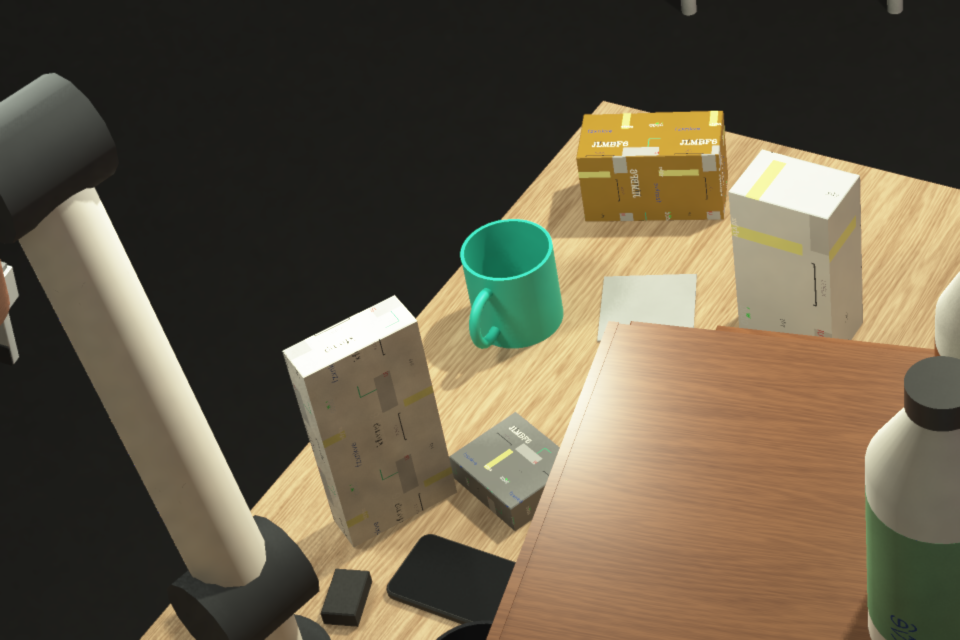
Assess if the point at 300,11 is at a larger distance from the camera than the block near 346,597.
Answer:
yep
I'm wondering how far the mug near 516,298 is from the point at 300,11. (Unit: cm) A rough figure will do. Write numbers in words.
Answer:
two hundred twenty-three centimetres
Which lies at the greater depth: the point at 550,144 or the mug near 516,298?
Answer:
the point at 550,144
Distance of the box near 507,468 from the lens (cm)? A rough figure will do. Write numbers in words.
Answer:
one hundred sixty-two centimetres
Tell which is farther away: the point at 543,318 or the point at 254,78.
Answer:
the point at 254,78
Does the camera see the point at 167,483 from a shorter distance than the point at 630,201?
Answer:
yep
